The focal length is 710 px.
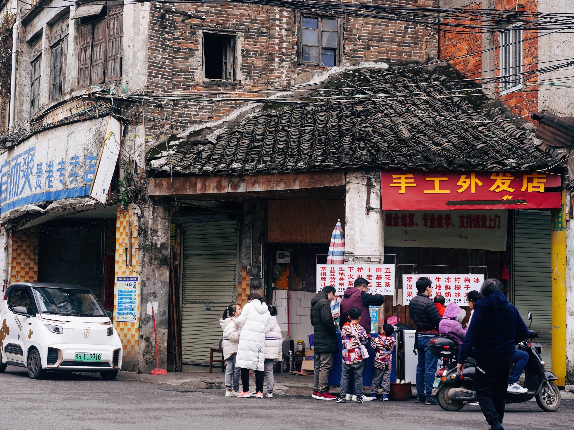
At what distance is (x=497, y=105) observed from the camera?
1507cm

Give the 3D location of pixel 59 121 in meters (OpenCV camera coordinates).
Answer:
(-5.29, -2.17, 16.36)

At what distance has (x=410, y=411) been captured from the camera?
969 centimetres

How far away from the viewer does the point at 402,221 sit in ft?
49.0

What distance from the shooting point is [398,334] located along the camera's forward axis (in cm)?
1203

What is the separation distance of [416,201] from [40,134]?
9448 mm

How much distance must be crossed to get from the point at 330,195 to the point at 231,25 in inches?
182

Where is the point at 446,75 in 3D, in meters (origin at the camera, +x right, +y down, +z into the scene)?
(3.72, -3.26, 16.59)

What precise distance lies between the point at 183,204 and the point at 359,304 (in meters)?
5.92

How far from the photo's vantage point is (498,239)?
49.9 ft

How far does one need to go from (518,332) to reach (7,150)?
619 inches

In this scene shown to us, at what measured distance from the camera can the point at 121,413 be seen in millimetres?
8473

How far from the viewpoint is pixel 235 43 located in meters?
16.1

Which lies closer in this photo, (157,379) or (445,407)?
(445,407)

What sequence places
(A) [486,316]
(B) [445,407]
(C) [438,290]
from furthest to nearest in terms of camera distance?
1. (C) [438,290]
2. (B) [445,407]
3. (A) [486,316]

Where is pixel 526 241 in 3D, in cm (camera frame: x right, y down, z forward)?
(527, 58, 1566)

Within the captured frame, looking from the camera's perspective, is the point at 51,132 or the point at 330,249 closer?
the point at 330,249

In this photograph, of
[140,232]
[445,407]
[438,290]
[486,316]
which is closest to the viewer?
[486,316]

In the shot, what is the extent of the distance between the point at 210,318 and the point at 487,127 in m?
7.49

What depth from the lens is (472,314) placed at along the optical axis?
25.0 feet

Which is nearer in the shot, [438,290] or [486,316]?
[486,316]

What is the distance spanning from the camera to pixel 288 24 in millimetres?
16331

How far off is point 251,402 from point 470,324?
4019 mm
